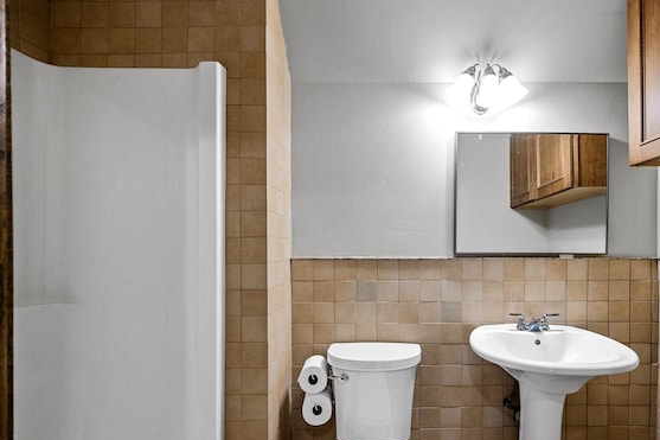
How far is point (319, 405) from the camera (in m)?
1.87
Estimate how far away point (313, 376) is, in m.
1.85
